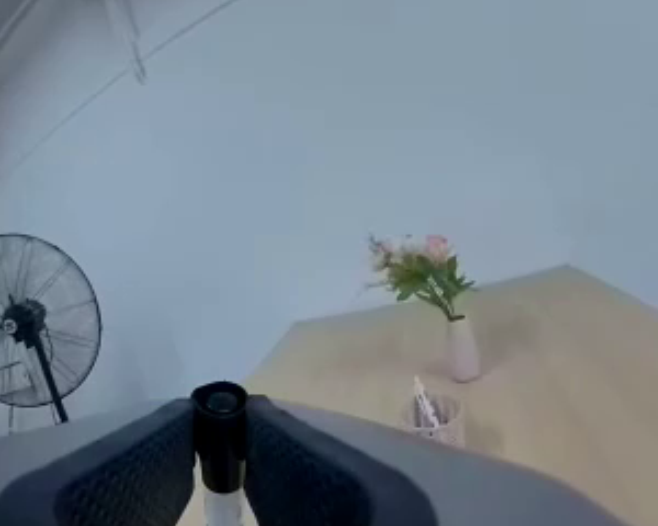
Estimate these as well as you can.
Prompt: I want to know how far the spot at x=297, y=417 is from the camera. Give it in m. Round it.
Response: 0.1 m.

Prompt: Pick the farther one: the spot at x=84, y=55 or the spot at x=474, y=165.
Response: The spot at x=84, y=55.

Prompt: Estimate how far from the lens the spot at x=224, y=154 is. Give it in m. Round it.
Response: 1.2 m.

Prompt: Tell me the distance between the camera and the spot at x=95, y=36. Give it in m. Round it.
Response: 1.2 m.

Prompt: Estimate depth: the spot at x=156, y=226. Give it in m. Round it.
Response: 1.4 m.

